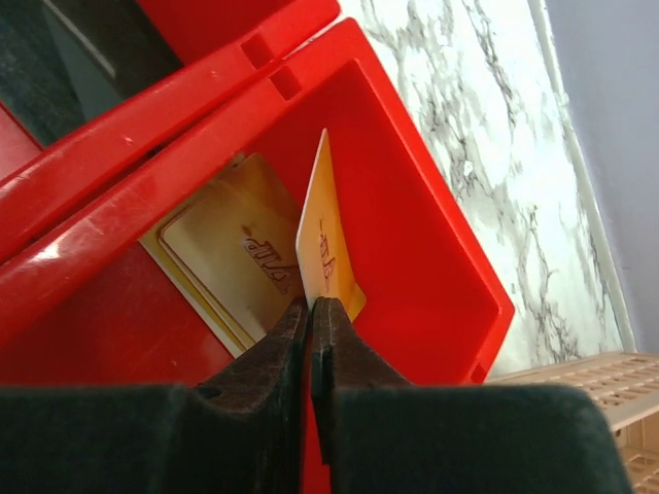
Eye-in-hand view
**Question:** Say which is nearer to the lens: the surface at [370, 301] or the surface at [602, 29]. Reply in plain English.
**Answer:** The nearer to the camera, of the surface at [370, 301] and the surface at [602, 29], is the surface at [370, 301].

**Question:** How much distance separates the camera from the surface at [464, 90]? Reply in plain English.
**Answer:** The estimated depth of the surface at [464, 90] from the camera is 29.2 centimetres.

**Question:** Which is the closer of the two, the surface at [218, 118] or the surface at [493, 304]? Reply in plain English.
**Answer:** Of the surface at [218, 118] and the surface at [493, 304], the lower depth value goes to the surface at [218, 118].

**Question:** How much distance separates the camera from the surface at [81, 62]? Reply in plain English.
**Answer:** Along the camera's viewing axis, the surface at [81, 62] is 15.4 centimetres out.

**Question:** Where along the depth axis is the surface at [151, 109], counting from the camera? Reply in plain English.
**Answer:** Looking through the camera, the surface at [151, 109] is about 9.4 centimetres away.

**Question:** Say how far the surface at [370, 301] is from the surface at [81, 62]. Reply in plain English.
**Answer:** Going straight from the surface at [370, 301] to the surface at [81, 62] covers 14.7 centimetres.

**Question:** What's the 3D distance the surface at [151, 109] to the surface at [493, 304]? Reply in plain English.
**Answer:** The surface at [493, 304] lies at a distance from the surface at [151, 109] of about 12.7 centimetres.

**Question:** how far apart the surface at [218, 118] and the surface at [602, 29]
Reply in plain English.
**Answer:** Measured in 3D, the distance from the surface at [218, 118] to the surface at [602, 29] is 39.1 centimetres.

